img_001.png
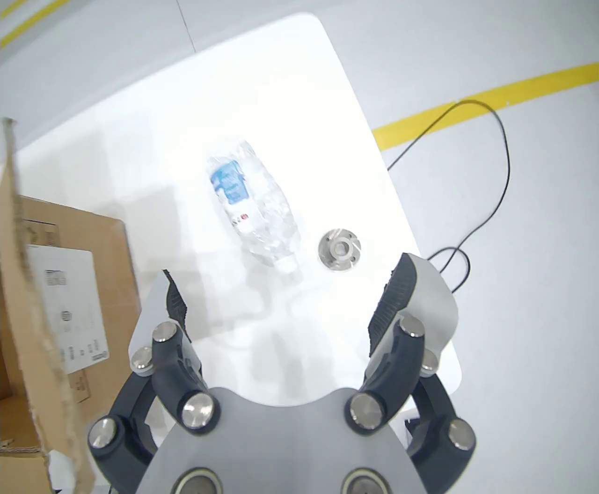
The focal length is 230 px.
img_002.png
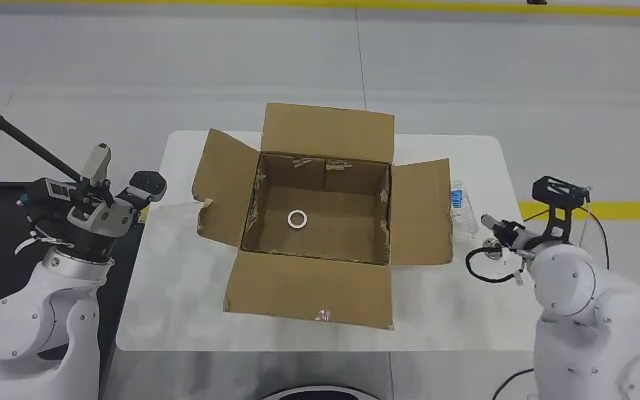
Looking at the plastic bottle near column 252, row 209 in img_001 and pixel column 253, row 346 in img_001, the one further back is pixel column 253, row 346 in img_001.
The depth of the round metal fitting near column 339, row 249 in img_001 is 12.2in.
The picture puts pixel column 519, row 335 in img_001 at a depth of 30.8in.
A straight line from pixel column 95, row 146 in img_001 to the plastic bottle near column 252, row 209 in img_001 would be 11.9in long.
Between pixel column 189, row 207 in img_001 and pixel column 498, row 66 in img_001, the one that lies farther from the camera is pixel column 498, row 66 in img_001.
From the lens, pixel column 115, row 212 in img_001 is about 13.5in away.
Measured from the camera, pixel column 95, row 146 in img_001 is 13.7in away.
